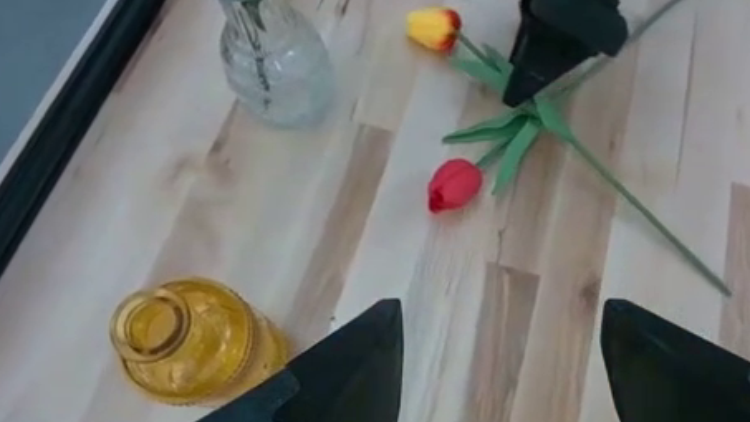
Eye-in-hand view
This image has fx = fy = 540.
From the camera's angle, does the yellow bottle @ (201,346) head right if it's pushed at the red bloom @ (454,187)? Yes.
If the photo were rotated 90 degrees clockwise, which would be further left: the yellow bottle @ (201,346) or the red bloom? The yellow bottle.
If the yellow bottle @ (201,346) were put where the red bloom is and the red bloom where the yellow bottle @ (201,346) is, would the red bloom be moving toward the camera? Yes.
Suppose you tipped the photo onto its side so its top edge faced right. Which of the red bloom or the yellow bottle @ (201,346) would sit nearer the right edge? The red bloom.
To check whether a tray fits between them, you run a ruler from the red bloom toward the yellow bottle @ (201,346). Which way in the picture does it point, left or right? Left.
